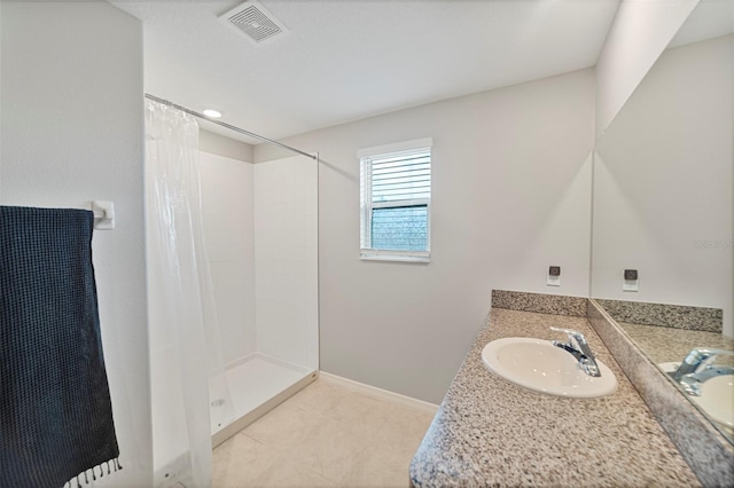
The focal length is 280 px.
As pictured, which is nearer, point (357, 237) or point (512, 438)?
point (512, 438)

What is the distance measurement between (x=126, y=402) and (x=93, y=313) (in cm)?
50

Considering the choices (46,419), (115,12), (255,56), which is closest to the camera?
(46,419)

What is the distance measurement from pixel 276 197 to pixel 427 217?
5.50ft

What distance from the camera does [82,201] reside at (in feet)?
3.78

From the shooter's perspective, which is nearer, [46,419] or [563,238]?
[46,419]

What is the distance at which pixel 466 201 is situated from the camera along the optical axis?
2.03 meters

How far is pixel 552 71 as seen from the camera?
67.4 inches

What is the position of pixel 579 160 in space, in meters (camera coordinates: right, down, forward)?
(1.28, -0.50, 1.70)

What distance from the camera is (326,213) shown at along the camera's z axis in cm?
265

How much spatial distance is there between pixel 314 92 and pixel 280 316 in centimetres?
219

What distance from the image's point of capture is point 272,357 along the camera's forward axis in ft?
10.1

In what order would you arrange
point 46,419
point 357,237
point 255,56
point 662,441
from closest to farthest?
1. point 662,441
2. point 46,419
3. point 255,56
4. point 357,237

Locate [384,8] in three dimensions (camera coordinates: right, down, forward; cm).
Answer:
(8, -104, 125)

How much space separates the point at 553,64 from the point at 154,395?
2.88 meters

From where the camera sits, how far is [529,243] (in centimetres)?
183

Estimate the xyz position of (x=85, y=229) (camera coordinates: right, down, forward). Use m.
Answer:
(-1.05, -0.05, 1.05)

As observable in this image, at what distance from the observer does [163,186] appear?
154 cm

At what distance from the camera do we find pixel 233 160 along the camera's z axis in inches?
116

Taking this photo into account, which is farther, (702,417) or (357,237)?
(357,237)

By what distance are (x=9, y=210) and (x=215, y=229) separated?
1965mm

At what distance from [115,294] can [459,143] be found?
7.11 ft

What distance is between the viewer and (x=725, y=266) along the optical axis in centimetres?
63
